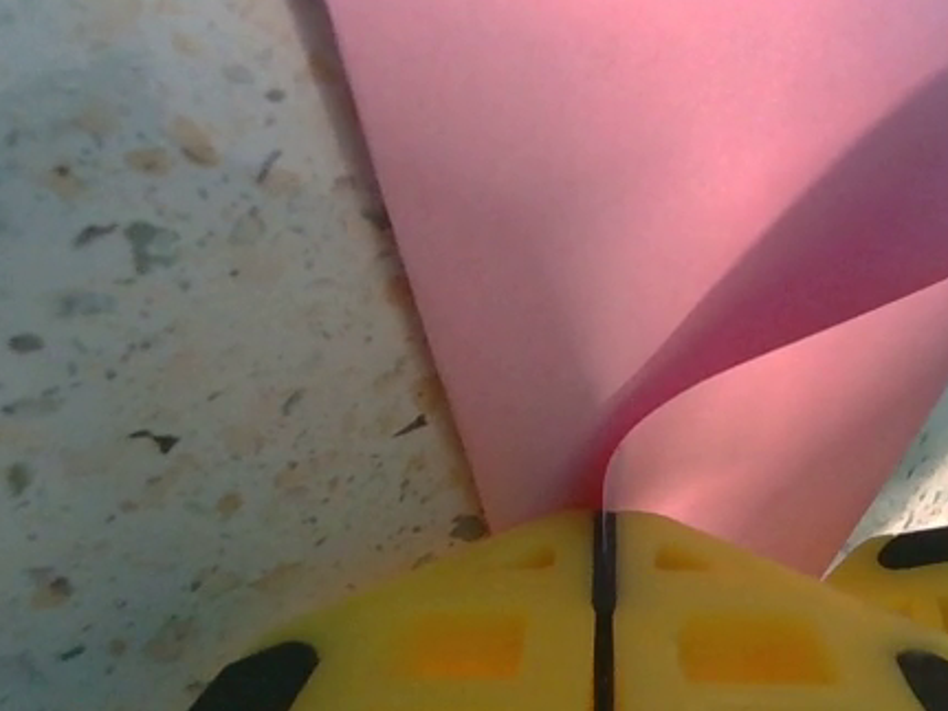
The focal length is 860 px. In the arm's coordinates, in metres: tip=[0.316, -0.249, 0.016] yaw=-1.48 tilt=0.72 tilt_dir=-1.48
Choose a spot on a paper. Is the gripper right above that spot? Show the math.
Paper: pixel (658, 42)
Where the gripper would land: (572, 523)
Error right in the picture ≈ 0.011 m
Error up in the picture ≈ 0.053 m
Picture right, in the arm's axes = (cos(yaw), sin(yaw)) = (cos(-1.48), sin(-1.48)) = (0.091, -0.996)
Picture up, in the arm's axes = (-sin(yaw), cos(yaw)) = (0.996, 0.091)
Move = error right * picture right + error up * picture up = 0.011 * (0.091, -0.996) + 0.053 * (0.996, 0.091) = (0.054, -0.006) m
New position = tip + move = (0.316, -0.249) + (0.054, -0.006) = (0.370, -0.255) m
Length of the move = sqrt(0.054^2 + (-0.006)^2) = 0.054 m
Lined up (within 0.02 m)? 0.054 >= 0.02, so no
